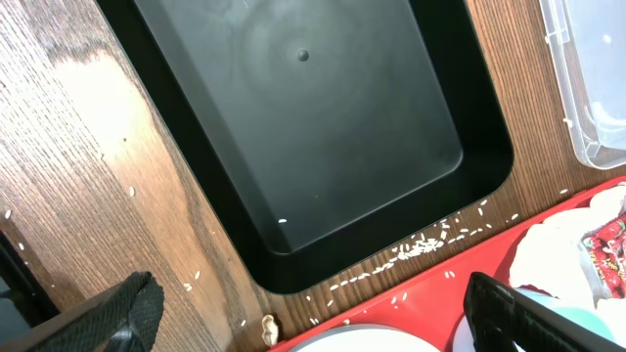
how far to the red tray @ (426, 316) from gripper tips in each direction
right: 0.095 meters; down: 0.147 meters; forward: 0.114 meters

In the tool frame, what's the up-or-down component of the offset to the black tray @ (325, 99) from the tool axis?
up: 0.023 meters

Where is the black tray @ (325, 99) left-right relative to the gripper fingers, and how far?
right: 0.009 meters

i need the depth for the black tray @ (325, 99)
around 0.222 meters

